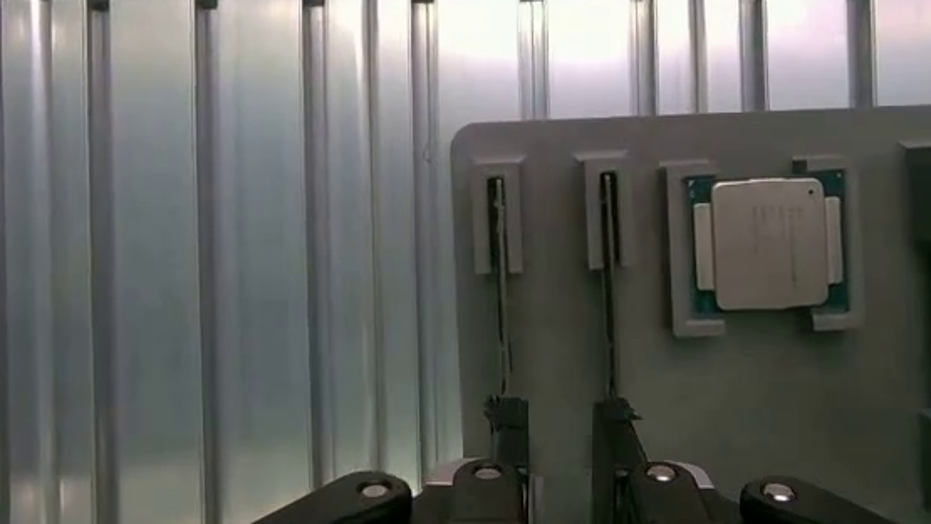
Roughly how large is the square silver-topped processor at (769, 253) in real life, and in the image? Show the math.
Physical span ≈ 4.3 cm
Opposite edges: (767, 179), (772, 308)
Apparent span = √((772 - 767)² + (308 - 179)²) = 129 px
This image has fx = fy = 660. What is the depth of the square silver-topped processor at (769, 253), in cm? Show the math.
Distance from the camera = focal length × physical span / apparent span = 660 × 4.3 / 129 = 22.0 cm
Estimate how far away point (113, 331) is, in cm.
24.0
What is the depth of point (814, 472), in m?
0.231
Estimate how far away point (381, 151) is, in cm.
24.3
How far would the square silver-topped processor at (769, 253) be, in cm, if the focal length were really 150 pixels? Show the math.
Distance from the camera = focal length × physical span / apparent span = 150 × 4.3 / 129 = 5.0 cm
